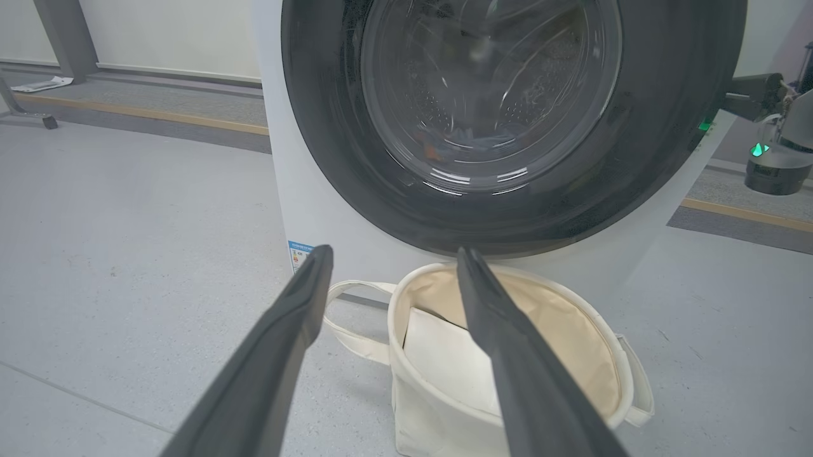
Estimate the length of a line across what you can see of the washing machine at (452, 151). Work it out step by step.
True size ≈ 60.2 cm
Edge pixels: (272, 151), (712, 151)
Size in the image = 712 - 272 = 440 px
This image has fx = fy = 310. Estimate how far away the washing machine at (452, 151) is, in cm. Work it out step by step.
Distance = focal length · true size / size in the image = 310 · 60.2 / 440 = 42.4 cm
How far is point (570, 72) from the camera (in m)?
0.368
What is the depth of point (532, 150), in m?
0.435
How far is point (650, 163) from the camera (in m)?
0.348
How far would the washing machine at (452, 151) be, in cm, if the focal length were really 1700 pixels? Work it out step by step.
Distance = focal length · true size / size in the image = 1700 · 60.2 / 440 = 232.6 cm
